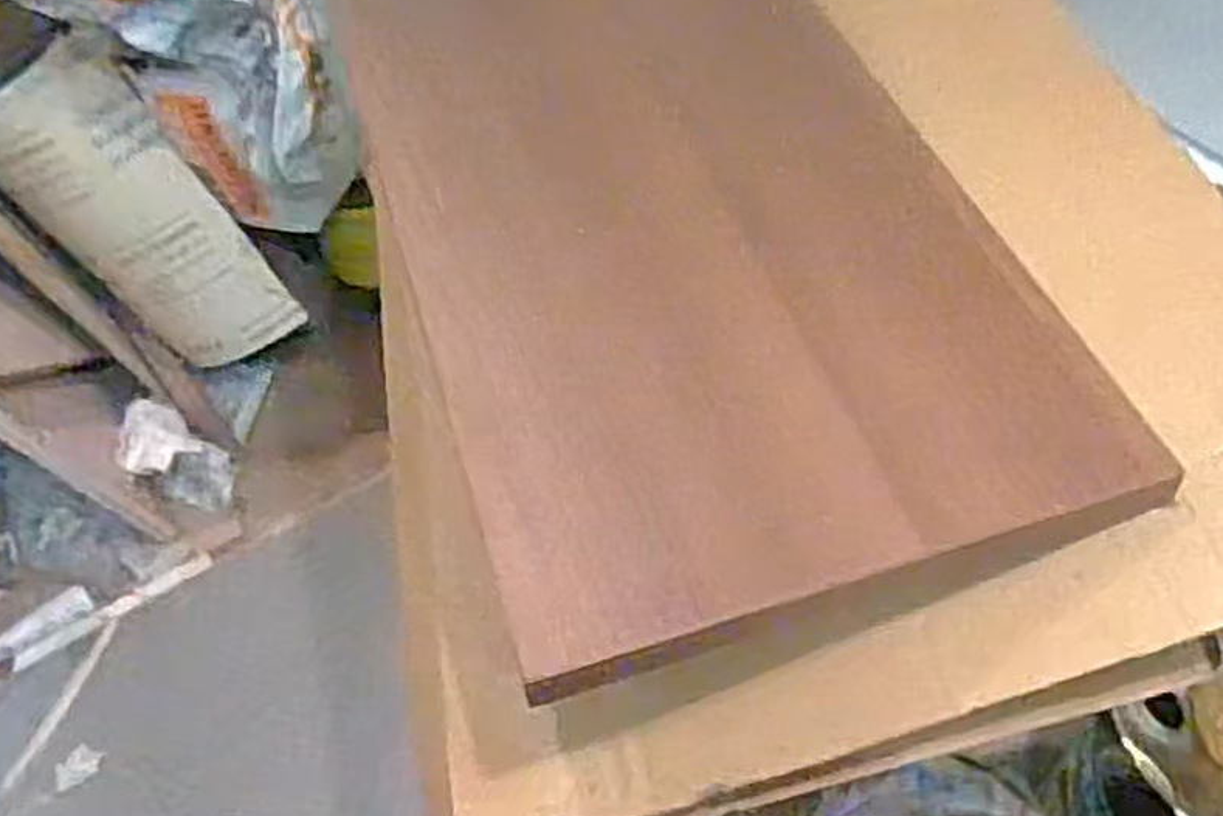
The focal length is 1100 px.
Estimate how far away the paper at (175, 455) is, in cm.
108.2
